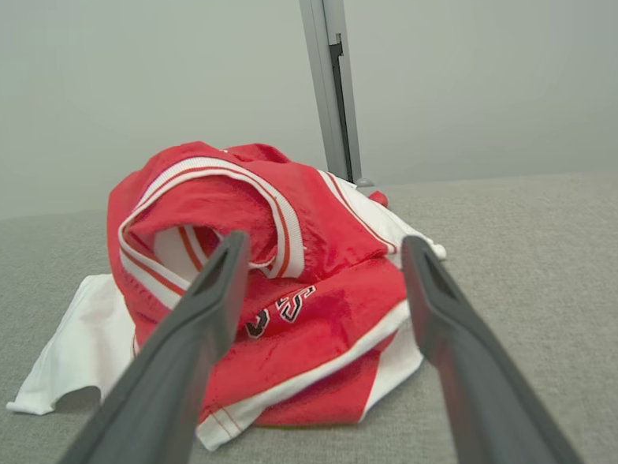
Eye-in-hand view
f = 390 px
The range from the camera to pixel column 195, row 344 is 8 centimetres.
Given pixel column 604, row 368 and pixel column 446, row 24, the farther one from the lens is pixel column 446, row 24.
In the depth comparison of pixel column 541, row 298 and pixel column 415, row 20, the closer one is pixel column 541, row 298.
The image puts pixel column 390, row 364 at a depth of 20 centimetres.
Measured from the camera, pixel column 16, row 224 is 53 centimetres away.
